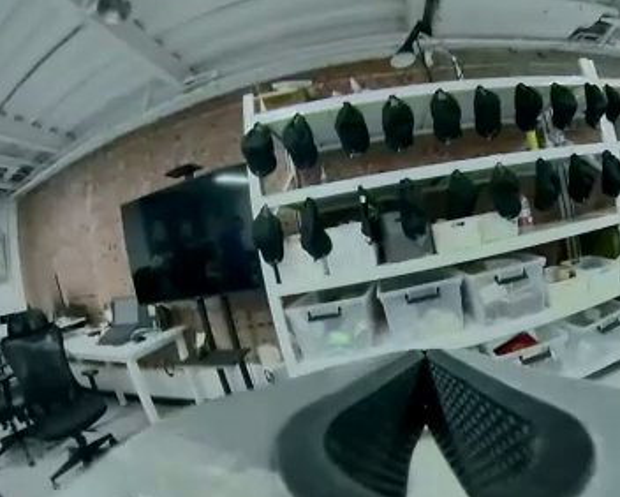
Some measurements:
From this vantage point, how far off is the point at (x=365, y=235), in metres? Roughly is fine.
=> Around 1.15 metres.
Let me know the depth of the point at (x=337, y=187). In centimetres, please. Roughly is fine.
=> 122 centimetres, roughly.
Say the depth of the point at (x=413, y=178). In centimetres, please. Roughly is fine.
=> Looks like 111 centimetres.
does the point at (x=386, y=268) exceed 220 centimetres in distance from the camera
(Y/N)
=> N
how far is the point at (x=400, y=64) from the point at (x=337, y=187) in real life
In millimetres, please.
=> ~879 millimetres
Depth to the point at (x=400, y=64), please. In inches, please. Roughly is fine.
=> Close to 50 inches.
